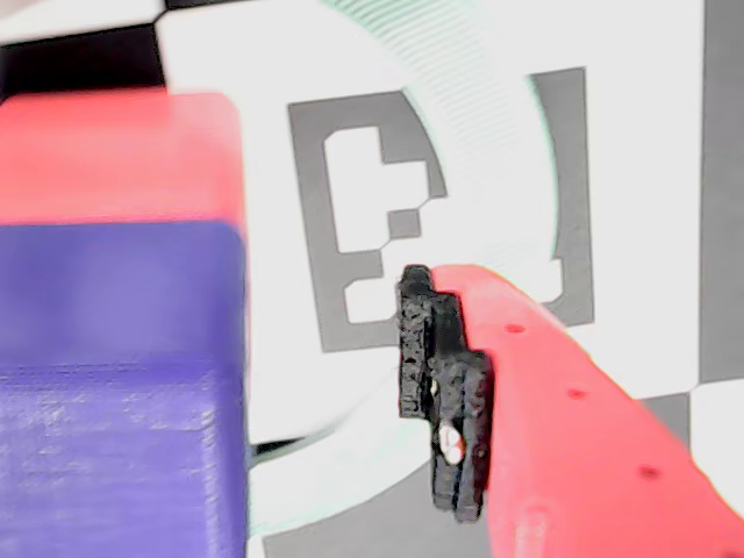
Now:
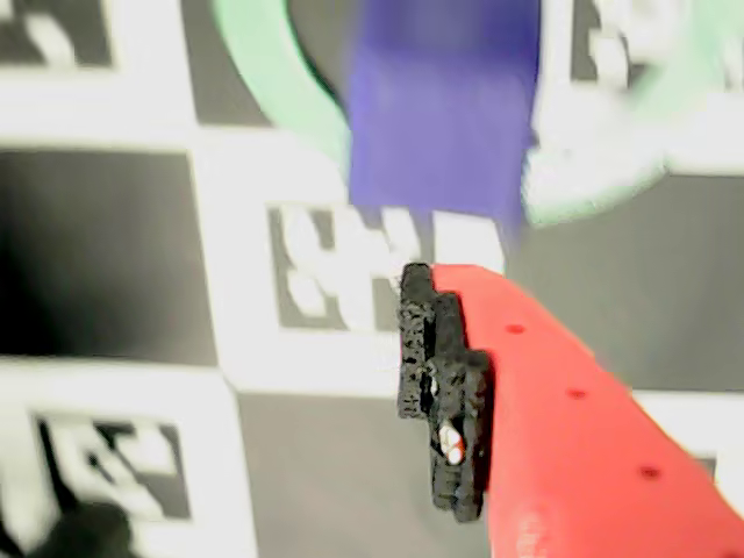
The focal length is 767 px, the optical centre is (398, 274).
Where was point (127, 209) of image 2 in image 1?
out of view
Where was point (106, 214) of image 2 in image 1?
out of view
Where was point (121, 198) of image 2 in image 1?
out of view
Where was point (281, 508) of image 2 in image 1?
out of view
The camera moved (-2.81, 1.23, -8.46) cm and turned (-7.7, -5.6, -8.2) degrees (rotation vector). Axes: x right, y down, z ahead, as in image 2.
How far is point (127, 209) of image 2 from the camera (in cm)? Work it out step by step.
Same point in image 1: out of view, so can't triangulate
Estimated depth ≈ 18.2 cm
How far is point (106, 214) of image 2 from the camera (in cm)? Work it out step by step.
Same point in image 1: out of view, so can't triangulate
Estimated depth ≈ 18.4 cm
